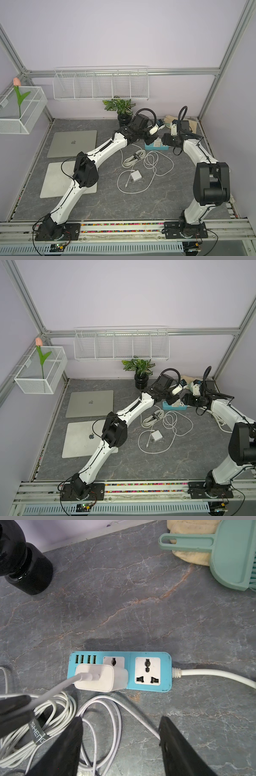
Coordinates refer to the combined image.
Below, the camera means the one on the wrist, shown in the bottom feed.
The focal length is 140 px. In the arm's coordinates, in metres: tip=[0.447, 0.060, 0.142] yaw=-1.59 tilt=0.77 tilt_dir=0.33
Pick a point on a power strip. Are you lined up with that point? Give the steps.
Power strip: pixel (130, 673)
Going straight down, the gripper lands at: (145, 704)
Offset right in the image ≈ -0.016 m
Offset up in the image ≈ 0.041 m
Image right, in the arm's axes = (cos(yaw), sin(yaw)) = (cos(-1.59), sin(-1.59)) = (-0.019, -1.000)
Image up, in the arm's axes = (-sin(yaw), cos(yaw)) = (1.000, -0.019)
Move = offset right × image right + offset up × image up = -0.016 × (-0.019, -1.000) + 0.041 × (1.000, -0.019) = (0.041, 0.015) m
Goal = tip + move = (0.447, 0.060) + (0.041, 0.015) = (0.488, 0.075) m
Distance to move = √(0.041² + 0.015²) = 0.044 m
Lined up (within 0.02 m)? 0.044 ≥ 0.02, so no
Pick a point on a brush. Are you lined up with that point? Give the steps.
Brush: pixel (235, 553)
Going straight down, the gripper lands at: (145, 704)
Offset right in the image ≈ 0.133 m
Offset up in the image ≈ 0.194 m
Image right, in the arm's axes = (cos(yaw), sin(yaw)) = (cos(-1.59), sin(-1.59)) = (-0.019, -1.000)
Image up, in the arm's axes = (-sin(yaw), cos(yaw)) = (1.000, -0.019)
Move = offset right × image right + offset up × image up = 0.133 × (-0.019, -1.000) + 0.194 × (1.000, -0.019) = (0.191, -0.137) m
Goal = tip + move = (0.447, 0.060) + (0.191, -0.137) = (0.638, -0.077) m
Distance to move = √(0.191² + (-0.137)²) = 0.235 m
Lined up (within 0.02 m)? 0.235 ≥ 0.02, so no
